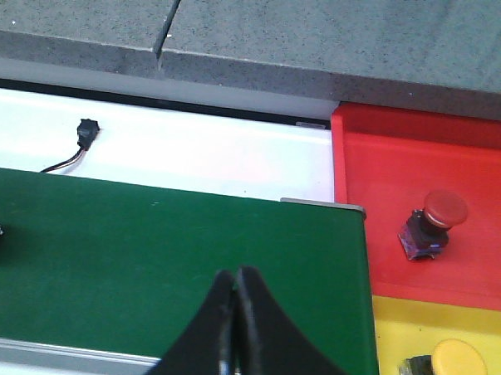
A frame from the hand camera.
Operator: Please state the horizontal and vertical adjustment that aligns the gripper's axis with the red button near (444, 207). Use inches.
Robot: Aligning the claw with the red button near (444, 207) in gripper coordinates takes 7.3 inches right and 2.9 inches down.
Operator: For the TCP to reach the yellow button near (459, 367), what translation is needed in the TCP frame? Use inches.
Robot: 6.1 inches right, 5.7 inches down and 5.1 inches forward, gripper frame.
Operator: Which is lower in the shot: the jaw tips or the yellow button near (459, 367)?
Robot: In the shot, the yellow button near (459, 367) appears lower than the jaw tips.
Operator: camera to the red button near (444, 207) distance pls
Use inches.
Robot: The red button near (444, 207) sits about 14.6 inches away.
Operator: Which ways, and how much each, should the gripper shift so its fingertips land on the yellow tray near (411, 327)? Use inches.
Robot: To get to the yellow tray near (411, 327): 6.3 inches right, 7.2 inches down and 8.5 inches forward.
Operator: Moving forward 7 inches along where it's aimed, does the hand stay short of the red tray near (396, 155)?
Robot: yes
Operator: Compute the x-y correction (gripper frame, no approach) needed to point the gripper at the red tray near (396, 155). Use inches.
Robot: The in-plane displacement from the gripper axis to the red tray near (396, 155) amounts to 7.8 inches right and 2.7 inches down.
